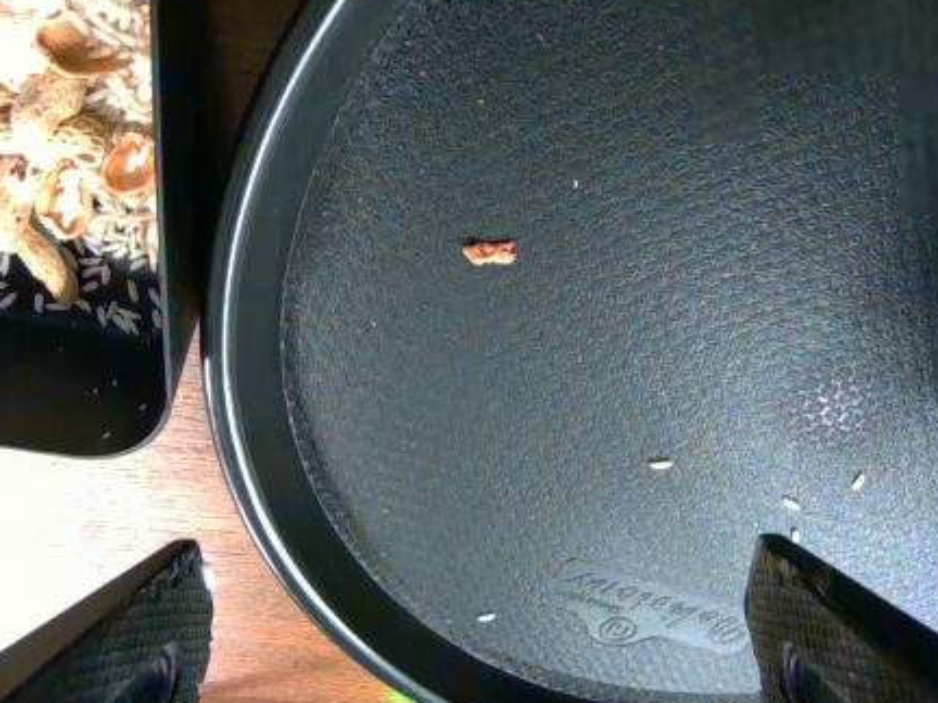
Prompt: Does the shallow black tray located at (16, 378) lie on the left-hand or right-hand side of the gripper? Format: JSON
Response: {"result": "left"}

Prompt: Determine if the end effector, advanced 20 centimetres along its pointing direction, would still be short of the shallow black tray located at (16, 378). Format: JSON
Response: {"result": false}

